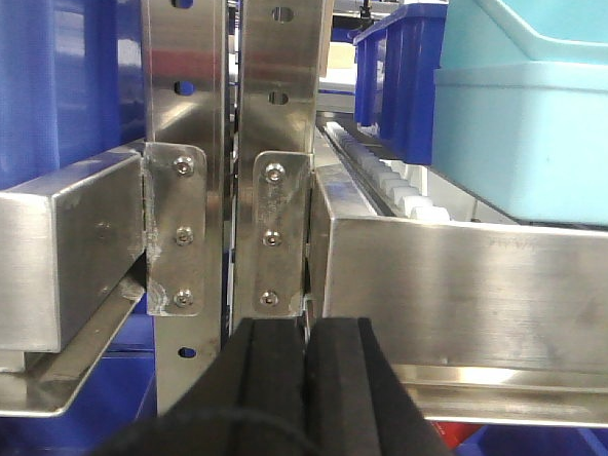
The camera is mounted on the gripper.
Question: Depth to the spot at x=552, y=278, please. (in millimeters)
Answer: I'd estimate 231 mm.

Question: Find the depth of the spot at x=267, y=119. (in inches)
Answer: It's about 13 in away.

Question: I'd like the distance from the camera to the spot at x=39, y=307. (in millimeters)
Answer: Estimated at 215 mm.

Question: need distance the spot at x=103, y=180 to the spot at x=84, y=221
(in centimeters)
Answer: Approximately 3 cm.

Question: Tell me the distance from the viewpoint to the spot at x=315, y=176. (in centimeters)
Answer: 32 cm.

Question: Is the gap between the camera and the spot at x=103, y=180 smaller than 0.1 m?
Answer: No.

